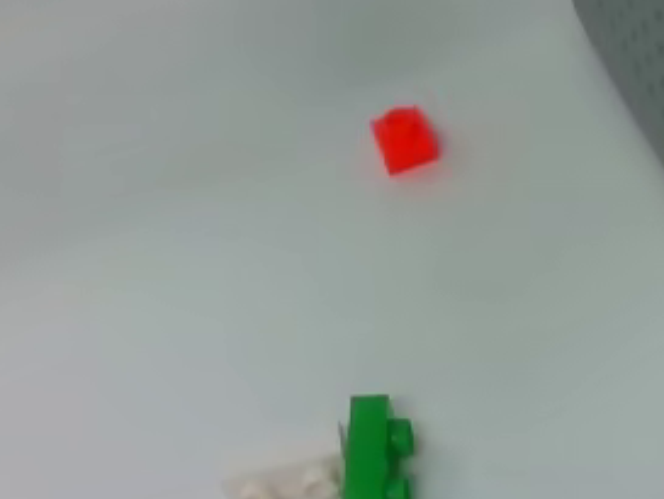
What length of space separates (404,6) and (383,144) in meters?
0.075

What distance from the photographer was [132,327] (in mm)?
415

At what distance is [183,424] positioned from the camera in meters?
0.386

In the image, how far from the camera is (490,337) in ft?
1.236

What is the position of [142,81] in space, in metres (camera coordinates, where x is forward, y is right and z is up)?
(0.490, -0.063, 0.056)

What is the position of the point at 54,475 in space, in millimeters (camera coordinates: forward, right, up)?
(386, -72, -59)

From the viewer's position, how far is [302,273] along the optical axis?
410 mm

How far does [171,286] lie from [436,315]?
0.081 meters

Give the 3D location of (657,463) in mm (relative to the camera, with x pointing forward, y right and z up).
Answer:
(338, 75, -49)

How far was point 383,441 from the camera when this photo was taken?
1.128 ft

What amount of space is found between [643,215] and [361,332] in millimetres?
82

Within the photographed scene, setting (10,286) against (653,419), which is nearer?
(653,419)

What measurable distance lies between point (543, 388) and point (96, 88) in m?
0.205

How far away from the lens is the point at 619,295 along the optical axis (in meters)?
0.374

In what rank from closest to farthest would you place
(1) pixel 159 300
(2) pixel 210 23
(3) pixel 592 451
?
(3) pixel 592 451
(1) pixel 159 300
(2) pixel 210 23

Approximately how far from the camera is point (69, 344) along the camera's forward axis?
41.7 cm

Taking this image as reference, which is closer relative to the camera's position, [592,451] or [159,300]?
[592,451]

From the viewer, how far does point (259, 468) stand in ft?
1.212

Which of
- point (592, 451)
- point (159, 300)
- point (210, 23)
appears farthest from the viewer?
point (210, 23)

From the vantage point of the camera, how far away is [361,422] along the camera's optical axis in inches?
13.71

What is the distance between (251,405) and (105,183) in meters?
0.109

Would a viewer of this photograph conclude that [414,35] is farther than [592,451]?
Yes
